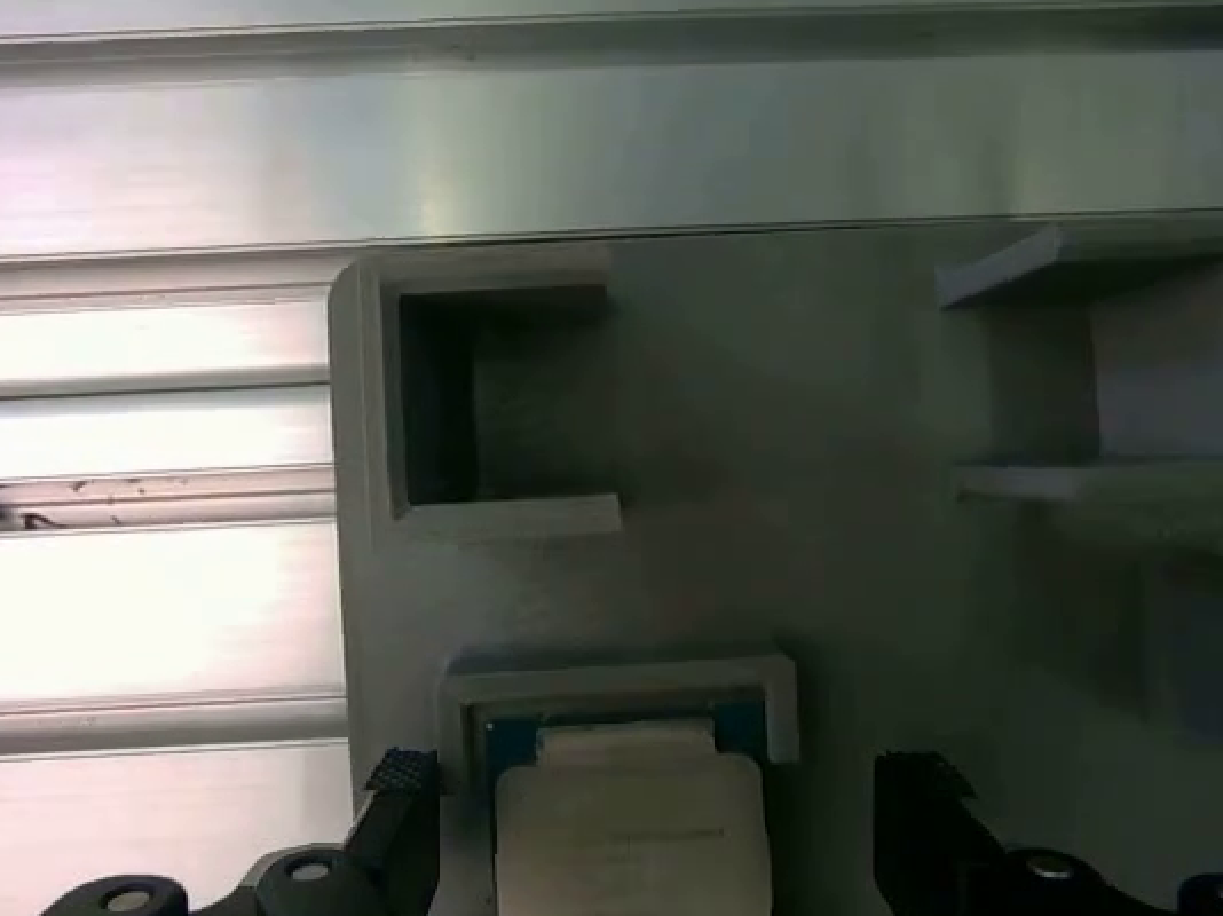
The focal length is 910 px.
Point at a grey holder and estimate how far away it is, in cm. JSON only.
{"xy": [1146, 344], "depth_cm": 14.5}
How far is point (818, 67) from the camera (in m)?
0.166
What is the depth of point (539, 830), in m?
0.142
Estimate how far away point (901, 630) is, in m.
0.159
